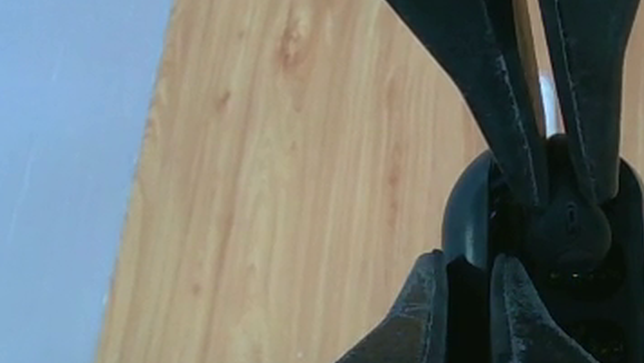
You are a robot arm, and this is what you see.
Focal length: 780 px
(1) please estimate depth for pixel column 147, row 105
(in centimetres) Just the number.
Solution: 70.0
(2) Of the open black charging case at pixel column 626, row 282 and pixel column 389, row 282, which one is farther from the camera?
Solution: pixel column 389, row 282
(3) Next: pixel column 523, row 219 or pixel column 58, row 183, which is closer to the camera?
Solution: pixel column 523, row 219
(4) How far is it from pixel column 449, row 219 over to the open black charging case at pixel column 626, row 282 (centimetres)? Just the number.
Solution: 3.6
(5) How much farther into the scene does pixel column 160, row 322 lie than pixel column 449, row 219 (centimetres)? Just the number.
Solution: 45.6
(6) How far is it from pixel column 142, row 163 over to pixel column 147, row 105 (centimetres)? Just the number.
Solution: 5.3
